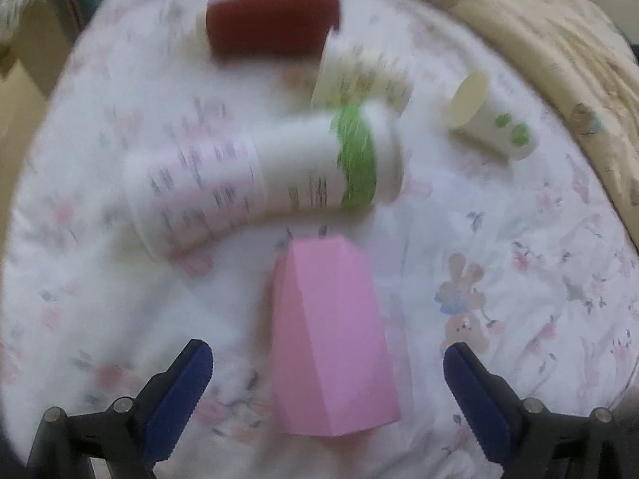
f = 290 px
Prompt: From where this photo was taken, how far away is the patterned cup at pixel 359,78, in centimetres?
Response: roughly 17.6 cm

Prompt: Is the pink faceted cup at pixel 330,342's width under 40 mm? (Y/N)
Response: N

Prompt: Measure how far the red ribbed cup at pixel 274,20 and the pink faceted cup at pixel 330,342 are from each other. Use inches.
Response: roughly 9.8 in

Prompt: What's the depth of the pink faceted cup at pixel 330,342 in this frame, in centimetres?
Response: roughly 12.9 cm

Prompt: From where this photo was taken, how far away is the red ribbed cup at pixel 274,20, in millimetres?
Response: roughly 178 mm

